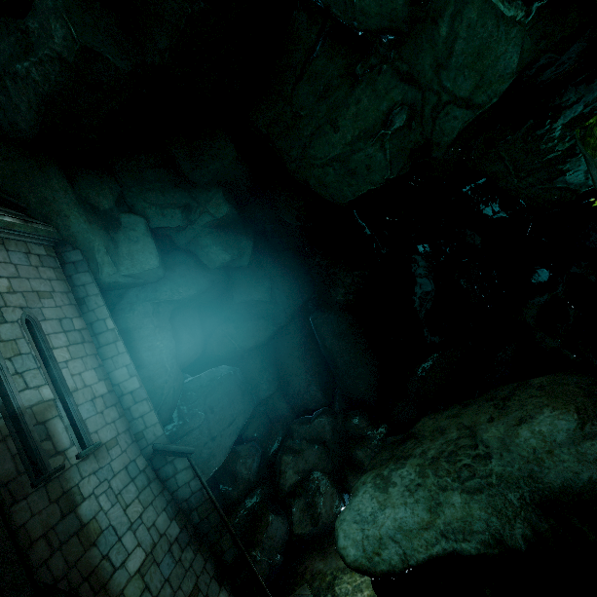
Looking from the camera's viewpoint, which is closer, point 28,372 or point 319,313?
point 28,372

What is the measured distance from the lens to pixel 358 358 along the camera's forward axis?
52.2ft

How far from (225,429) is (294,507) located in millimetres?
4980

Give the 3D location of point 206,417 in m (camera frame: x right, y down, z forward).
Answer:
(-3.54, 4.57, 12.03)

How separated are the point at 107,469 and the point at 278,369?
32.9ft

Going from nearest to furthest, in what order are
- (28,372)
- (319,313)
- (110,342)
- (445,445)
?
(28,372) → (445,445) → (110,342) → (319,313)

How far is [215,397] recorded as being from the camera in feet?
42.2

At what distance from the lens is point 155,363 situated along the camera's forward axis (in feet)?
30.5

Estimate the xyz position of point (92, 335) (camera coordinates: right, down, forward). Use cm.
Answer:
(-513, 91, 771)

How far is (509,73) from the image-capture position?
449cm

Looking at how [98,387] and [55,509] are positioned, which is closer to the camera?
[55,509]

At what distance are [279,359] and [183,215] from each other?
8996 mm

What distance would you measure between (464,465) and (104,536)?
6.85m

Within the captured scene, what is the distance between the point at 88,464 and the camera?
616 cm

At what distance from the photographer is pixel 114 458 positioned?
676 cm

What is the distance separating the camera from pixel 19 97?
6801 millimetres

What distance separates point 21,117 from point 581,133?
10564 mm

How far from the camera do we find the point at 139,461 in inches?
290

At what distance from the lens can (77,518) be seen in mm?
5535

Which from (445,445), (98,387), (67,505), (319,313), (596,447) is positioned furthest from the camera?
(319,313)

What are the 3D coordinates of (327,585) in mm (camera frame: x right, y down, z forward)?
(1042, 10361, 11347)

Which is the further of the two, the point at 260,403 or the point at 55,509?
the point at 260,403

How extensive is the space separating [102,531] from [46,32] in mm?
9229
